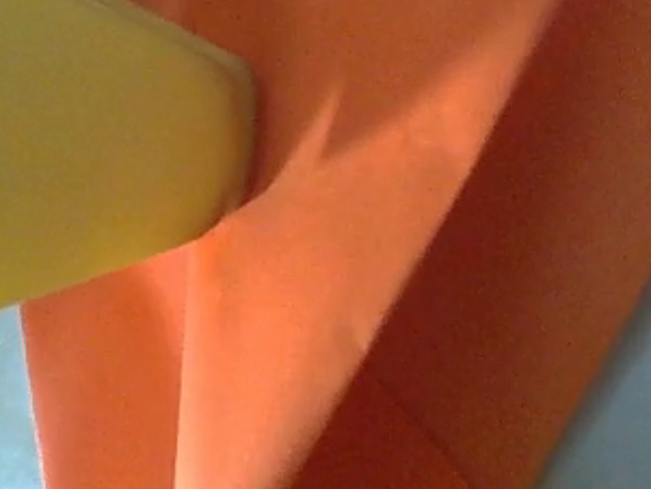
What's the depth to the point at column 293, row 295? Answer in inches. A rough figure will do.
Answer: 3
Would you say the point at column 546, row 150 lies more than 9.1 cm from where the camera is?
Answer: No.
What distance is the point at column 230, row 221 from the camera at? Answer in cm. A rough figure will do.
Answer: 8
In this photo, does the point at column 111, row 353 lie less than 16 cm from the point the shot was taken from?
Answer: Yes.
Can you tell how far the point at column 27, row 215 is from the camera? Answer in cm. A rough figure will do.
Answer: 6
